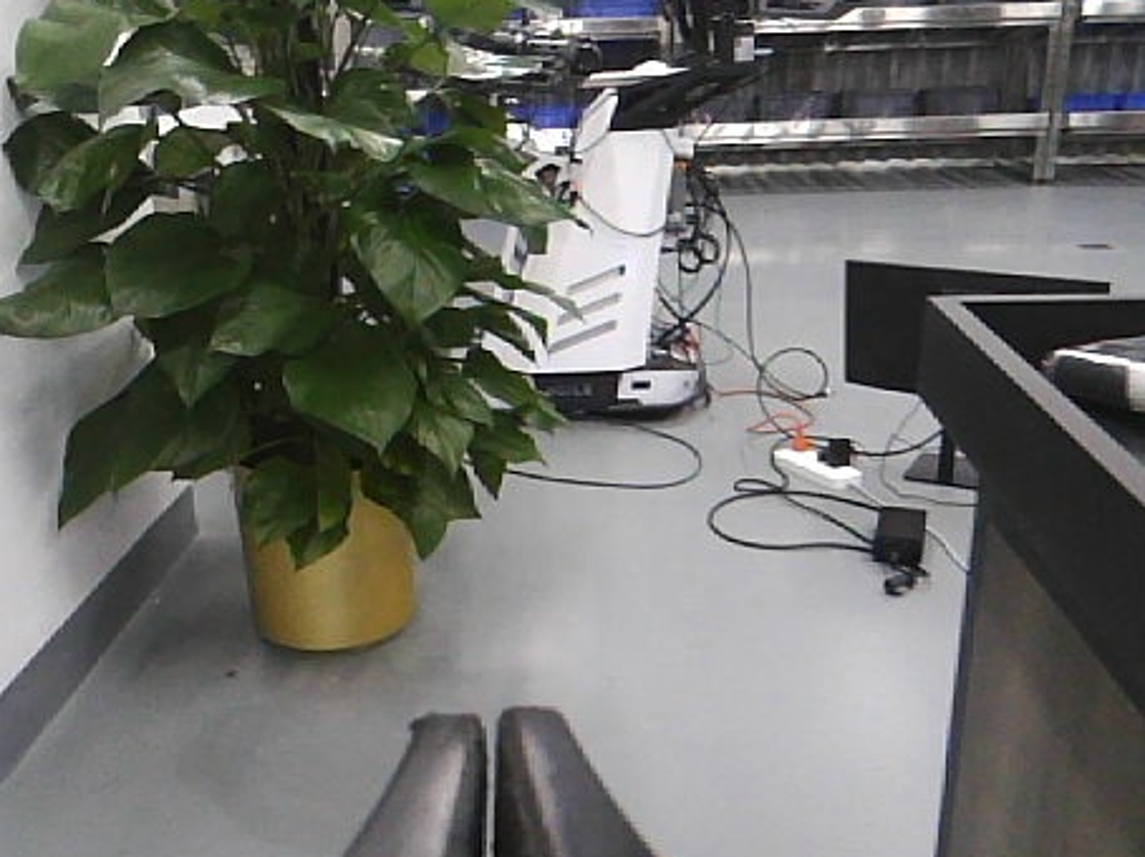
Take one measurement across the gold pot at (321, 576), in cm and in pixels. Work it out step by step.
Physical span ≈ 28.2 cm
Edge pixels: (250, 586), (418, 564)
Span in pixels = √((418 - 250)² + (586 - 564)²) = 169 px
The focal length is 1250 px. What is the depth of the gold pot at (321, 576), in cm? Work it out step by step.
Depth = focal length × physical span / span in pixels = 1250 × 28.2 / 169 = 208.6 cm
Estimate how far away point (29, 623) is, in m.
1.871
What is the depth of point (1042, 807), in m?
1.009
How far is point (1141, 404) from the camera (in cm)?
99.9
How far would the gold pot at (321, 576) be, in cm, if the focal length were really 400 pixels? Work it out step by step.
Depth = focal length × physical span / span in pixels = 400 × 28.2 / 169 = 66.7 cm
